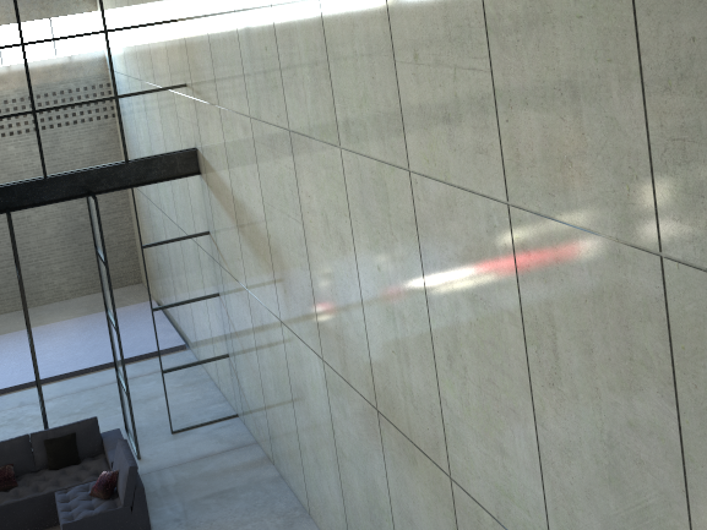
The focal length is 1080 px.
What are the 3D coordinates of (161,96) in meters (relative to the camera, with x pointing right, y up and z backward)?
(-2.57, 2.24, -14.15)

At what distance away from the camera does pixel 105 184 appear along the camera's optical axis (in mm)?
14141

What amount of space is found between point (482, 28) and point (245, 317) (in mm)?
8188

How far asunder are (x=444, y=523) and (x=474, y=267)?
249 centimetres

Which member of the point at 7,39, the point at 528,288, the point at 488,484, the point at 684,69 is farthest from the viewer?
the point at 7,39

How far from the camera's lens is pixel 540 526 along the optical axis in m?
6.93

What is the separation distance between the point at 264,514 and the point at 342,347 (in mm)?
3591

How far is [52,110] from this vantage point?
1369cm

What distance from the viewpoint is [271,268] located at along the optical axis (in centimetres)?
1192

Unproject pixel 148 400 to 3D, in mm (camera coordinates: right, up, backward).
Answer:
(-3070, -2008, -16488)

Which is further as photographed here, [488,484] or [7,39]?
[7,39]

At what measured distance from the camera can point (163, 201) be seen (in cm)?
1448

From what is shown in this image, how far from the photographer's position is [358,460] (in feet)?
33.9

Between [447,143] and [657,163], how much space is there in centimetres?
217

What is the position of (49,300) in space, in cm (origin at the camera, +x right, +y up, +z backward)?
(-622, -73, -2211)

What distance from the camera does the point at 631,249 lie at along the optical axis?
5.22m

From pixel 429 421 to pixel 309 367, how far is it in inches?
123

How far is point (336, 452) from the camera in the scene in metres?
11.0

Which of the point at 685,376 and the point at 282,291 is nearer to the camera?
the point at 685,376

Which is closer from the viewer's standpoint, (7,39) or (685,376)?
(685,376)

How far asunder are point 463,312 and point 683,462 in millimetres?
2199

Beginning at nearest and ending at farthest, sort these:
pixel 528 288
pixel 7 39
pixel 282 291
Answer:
pixel 528 288 → pixel 282 291 → pixel 7 39

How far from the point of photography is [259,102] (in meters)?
10.9
